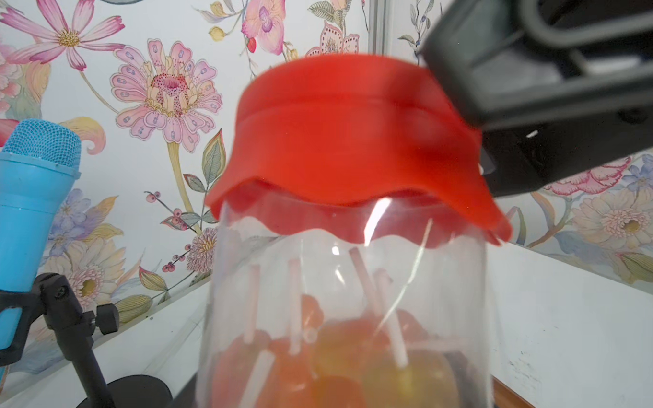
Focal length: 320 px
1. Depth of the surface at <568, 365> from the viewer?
Maybe 40.3 centimeters.
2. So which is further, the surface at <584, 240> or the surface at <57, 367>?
The surface at <584, 240>, it's more distant.
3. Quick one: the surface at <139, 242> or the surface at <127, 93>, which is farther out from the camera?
It would be the surface at <139, 242>.
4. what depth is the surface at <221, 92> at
That's 51.6 centimeters.
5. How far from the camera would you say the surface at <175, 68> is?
Roughly 45.4 centimeters from the viewpoint.
